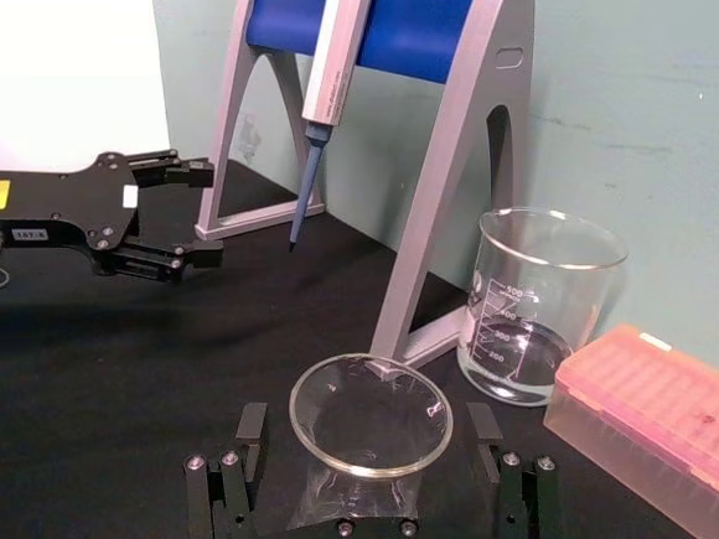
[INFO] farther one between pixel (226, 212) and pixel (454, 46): pixel (226, 212)
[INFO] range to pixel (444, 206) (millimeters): 313
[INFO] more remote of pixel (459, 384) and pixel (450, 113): pixel (459, 384)
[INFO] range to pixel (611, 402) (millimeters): 293
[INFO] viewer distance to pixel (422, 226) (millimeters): 318
